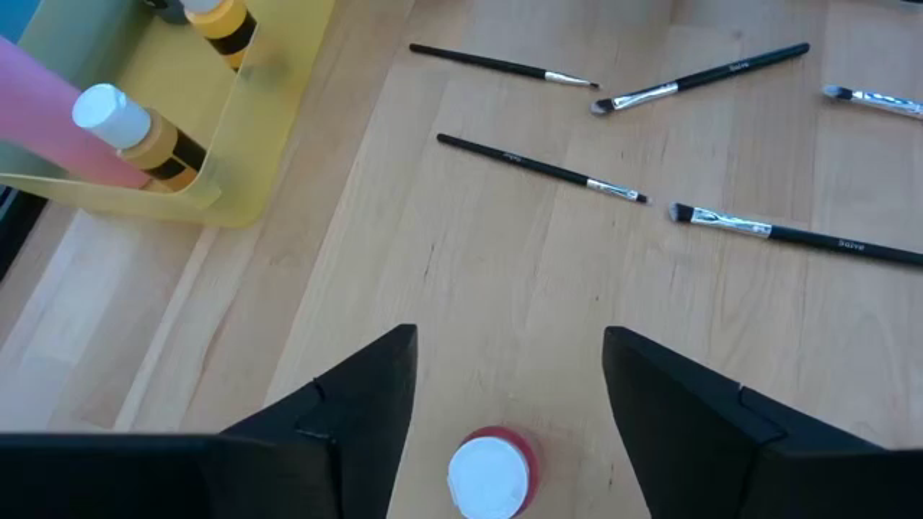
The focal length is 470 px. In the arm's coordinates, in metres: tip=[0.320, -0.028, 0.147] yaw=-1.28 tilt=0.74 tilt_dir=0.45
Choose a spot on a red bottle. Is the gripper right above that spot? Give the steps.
Red bottle: pixel (489, 472)
Spot straight below the gripper: (525, 404)
Offset right in the image ~ -0.010 m
Offset up in the image ~ -0.030 m
Image right, in the arm's axes = (cos(yaw), sin(yaw)) = (cos(-1.28), sin(-1.28)) = (0.287, -0.958)
Image up, in the arm's axes = (-sin(yaw), cos(yaw)) = (0.958, 0.287)
Move = offset right * image right + offset up * image up = -0.010 * (0.287, -0.958) + (-0.030) * (0.958, 0.287) = (-0.032, 0.001) m
New position = tip + move = (0.320, -0.028) + (-0.032, 0.001) = (0.288, -0.027) m
Length of the move = sqrt((-0.032)**2 + 0.001**2) = 0.032 m
Lined up (within 0.02 m)? 0.032 >= 0.02, so no
